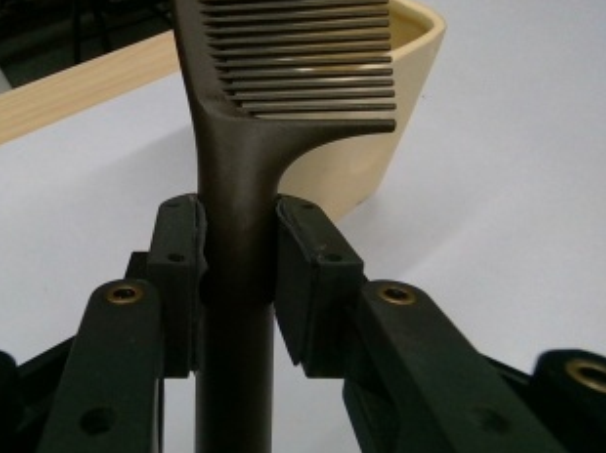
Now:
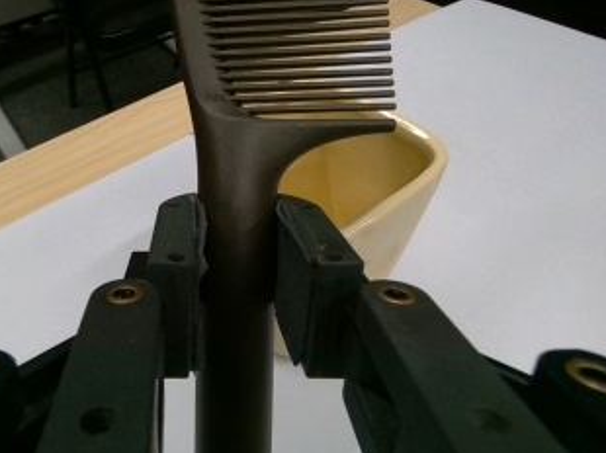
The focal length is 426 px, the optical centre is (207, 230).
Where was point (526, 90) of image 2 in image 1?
[522, 31]
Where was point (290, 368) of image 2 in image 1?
hidden
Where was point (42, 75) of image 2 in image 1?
[46, 45]
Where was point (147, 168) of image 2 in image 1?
[159, 90]
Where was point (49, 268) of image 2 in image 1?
[67, 169]
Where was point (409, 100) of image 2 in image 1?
hidden
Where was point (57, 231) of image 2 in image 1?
[74, 139]
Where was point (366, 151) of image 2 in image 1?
hidden
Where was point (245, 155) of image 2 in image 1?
moved
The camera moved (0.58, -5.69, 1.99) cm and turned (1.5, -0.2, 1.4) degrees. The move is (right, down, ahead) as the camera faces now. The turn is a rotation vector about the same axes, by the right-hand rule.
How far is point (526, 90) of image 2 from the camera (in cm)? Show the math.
In image 1: (522, 31)
Lens distortion: small
With the camera's turn undone = (522, 31) rotated by (-1.5, 0.2, -1.4) degrees = (516, 36)
Disparity in y = 36 - 90 = -54 px
Pixels from centre = 36 - 230 = -194 px
Depth = (focal length · move down - pixels from centre · move ahead) / disparity = (426 · (-5.69) - (-194) · 1.99) / (-54) = (-2423.94 - (-386.06)) / (-54) = -2037.88 / (-54) = 37.7 cm
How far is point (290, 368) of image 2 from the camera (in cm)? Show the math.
In image 1: hidden, so can't triangulate
Depth ≈ 22.5 cm
